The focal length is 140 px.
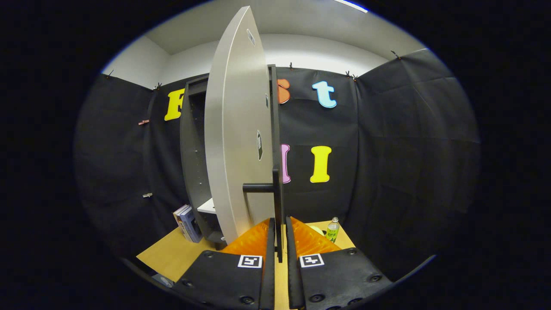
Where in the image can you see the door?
(235, 142)

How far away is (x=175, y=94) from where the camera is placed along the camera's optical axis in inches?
33.90

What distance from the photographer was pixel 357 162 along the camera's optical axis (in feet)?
3.551

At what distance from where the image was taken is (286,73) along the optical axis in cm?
100.1

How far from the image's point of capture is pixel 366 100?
90.1 centimetres

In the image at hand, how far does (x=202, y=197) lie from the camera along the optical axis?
21.22 inches

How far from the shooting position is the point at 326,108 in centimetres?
105.1

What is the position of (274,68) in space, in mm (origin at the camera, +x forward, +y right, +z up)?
(392, -16, 369)

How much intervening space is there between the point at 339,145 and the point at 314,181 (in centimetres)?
39.6

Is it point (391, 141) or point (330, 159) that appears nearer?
point (391, 141)

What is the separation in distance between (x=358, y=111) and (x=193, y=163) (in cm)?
126.4

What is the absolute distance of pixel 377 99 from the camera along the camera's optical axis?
0.799 meters

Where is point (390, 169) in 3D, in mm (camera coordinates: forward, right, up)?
(763, 783, -74)

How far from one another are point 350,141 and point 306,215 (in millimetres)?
819

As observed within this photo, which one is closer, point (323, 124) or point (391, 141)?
point (391, 141)

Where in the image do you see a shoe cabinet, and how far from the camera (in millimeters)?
(196, 163), 525 millimeters

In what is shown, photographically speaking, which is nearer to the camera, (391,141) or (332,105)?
(391,141)

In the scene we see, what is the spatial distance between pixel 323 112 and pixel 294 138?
0.361 metres

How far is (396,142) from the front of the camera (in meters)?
0.709

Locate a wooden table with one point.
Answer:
[172, 254]
